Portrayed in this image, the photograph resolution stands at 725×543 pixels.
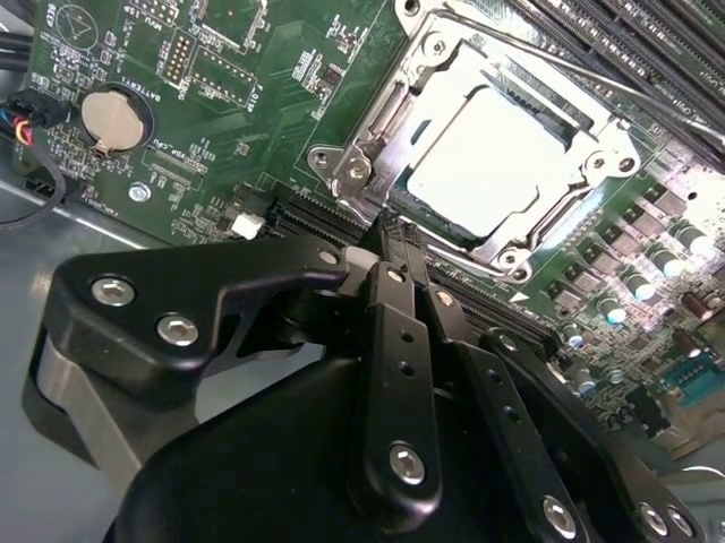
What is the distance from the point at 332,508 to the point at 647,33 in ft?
0.517

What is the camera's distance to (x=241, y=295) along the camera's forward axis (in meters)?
0.088

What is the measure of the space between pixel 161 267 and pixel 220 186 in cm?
9.3

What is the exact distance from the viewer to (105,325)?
65mm

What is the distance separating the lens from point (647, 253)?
0.181 metres

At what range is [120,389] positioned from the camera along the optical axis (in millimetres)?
68

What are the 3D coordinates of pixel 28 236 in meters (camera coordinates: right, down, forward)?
(-0.112, -0.011, 0.150)

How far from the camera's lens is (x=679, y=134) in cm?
15.0

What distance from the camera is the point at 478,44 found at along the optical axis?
0.136m

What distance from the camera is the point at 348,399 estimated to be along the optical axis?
7.8 cm

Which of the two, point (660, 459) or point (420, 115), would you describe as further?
point (660, 459)

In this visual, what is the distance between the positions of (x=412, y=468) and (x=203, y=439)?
0.095ft

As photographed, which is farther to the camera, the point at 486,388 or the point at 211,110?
the point at 211,110

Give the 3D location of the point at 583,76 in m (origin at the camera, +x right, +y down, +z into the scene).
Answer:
(0.072, -0.062, 0.143)

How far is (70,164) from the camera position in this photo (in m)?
0.162

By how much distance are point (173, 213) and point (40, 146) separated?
0.047 meters

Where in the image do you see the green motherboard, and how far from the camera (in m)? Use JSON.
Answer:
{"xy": [261, 102], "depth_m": 0.150}

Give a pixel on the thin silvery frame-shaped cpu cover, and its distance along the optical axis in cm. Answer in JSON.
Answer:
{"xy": [606, 141], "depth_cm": 15.4}

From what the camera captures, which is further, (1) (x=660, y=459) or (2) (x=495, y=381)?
(1) (x=660, y=459)
